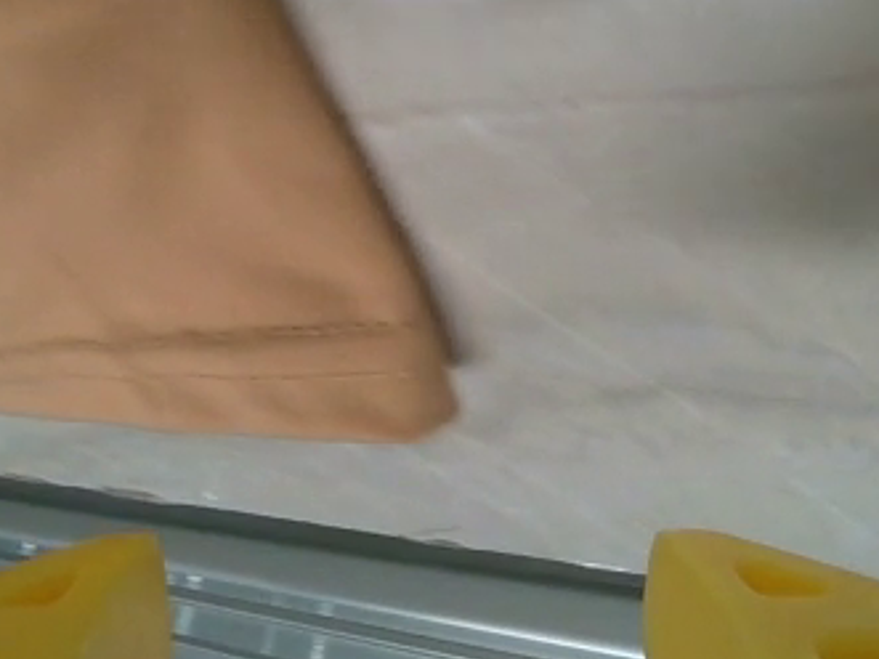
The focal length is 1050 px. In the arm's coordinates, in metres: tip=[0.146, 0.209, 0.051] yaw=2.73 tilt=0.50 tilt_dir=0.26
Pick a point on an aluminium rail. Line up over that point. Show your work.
Aluminium rail: at (426, 615)
Where the gripper would land: (545, 250)
Gap right in the picture ≈ -0.015 m
Gap up in the picture ≈ -0.116 m
Picture right, in the arm's axes = (cos(yaw), sin(yaw)) = (cos(2.73), sin(2.73)) = (-0.916, 0.400)
Picture up, in the arm's axes = (-sin(yaw), cos(yaw)) = (-0.400, -0.916)
Move = gap right * picture right + gap up * picture up = -0.015 * (-0.916, 0.400) + (-0.116) * (-0.400, -0.916) = (0.060, 0.100) m
New position = tip + move = (0.146, 0.209) + (0.060, 0.100) = (0.206, 0.309) m
Length of the move = sqrt(0.060^2 + 0.100^2) = 0.117 m
Lined up before moving (within 0.02 m)? 0.117 >= 0.02, so no
